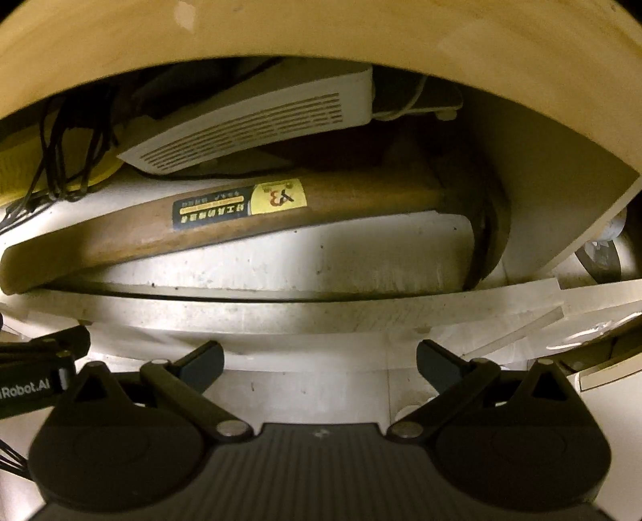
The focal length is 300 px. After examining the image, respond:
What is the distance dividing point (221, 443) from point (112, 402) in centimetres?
3.0

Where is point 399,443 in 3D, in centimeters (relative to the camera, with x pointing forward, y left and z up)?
(5.2, -1.7, -3.5)

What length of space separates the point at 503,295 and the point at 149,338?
176mm

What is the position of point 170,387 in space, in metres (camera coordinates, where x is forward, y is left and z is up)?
(0.070, 0.040, -0.032)

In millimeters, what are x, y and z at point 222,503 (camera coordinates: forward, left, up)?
(34, 15, -36)

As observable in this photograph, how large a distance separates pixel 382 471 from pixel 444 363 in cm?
6.8

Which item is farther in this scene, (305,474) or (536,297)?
(536,297)

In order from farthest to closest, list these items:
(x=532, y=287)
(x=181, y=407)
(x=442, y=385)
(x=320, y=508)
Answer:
(x=532, y=287) → (x=442, y=385) → (x=181, y=407) → (x=320, y=508)

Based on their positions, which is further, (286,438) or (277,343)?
(277,343)

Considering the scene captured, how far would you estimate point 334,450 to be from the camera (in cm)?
4.9

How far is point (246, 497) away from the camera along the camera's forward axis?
36 millimetres

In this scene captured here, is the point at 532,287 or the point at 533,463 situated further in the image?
the point at 532,287

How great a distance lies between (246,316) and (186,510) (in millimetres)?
97

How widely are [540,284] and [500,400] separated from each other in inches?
3.17

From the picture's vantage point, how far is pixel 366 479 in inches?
1.63

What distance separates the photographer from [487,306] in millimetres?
123

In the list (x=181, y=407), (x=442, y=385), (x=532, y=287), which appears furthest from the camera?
(x=532, y=287)

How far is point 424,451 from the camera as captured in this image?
4.7 centimetres

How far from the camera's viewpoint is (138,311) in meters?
0.123

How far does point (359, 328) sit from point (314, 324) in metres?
0.019

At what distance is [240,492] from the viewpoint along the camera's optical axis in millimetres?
37

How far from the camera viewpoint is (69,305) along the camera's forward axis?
0.379ft

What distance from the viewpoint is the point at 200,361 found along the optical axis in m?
0.104
